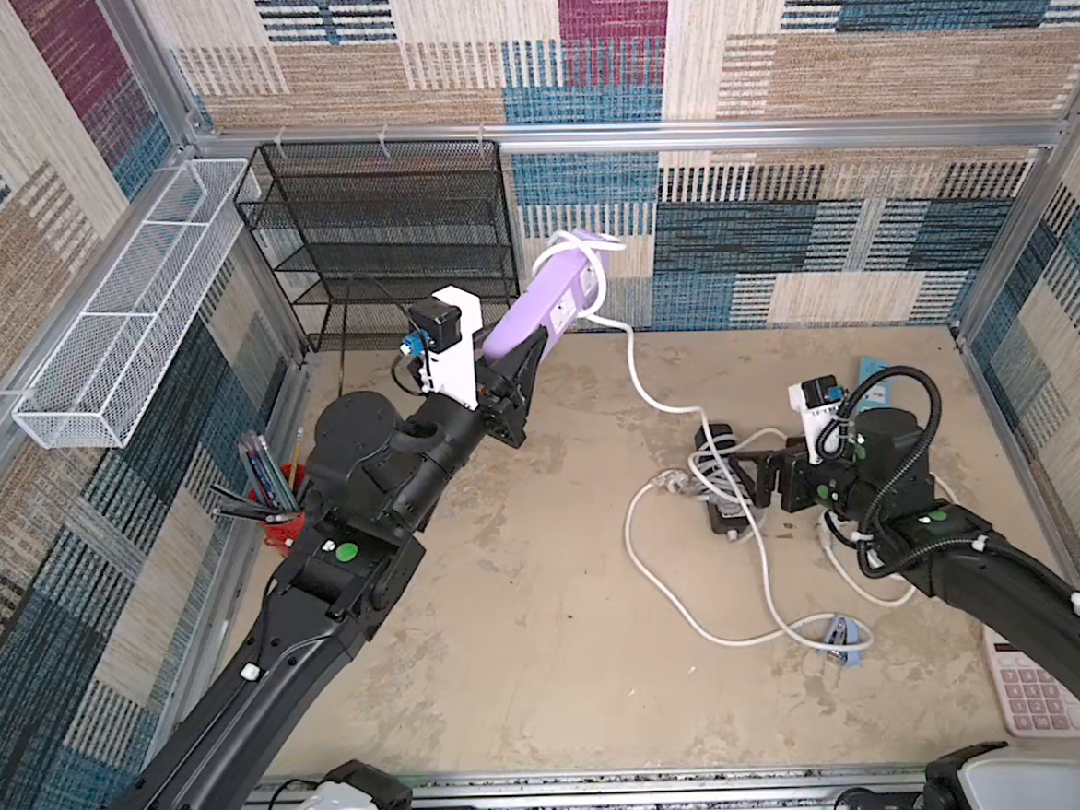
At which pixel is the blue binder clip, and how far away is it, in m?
(841, 639), 0.870 m
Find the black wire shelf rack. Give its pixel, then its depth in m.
(342, 223), 1.084 m
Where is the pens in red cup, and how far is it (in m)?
(272, 487), 0.914 m
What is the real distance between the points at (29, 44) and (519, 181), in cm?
56.4
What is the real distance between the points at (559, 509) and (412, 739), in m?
0.352
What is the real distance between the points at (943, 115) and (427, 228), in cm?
76.7
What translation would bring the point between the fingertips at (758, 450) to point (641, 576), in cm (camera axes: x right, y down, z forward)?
-14.2, 17.2, 6.5
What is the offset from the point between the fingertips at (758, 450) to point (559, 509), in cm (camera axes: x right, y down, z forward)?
-25.7, 9.7, 15.7
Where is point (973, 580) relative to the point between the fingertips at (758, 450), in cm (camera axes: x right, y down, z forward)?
11.2, 8.8, -29.2
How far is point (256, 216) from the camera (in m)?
0.923
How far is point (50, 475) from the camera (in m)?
0.716
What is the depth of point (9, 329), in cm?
67.0
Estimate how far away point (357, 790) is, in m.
0.651
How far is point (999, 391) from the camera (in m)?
1.183
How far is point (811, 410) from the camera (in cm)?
76.8
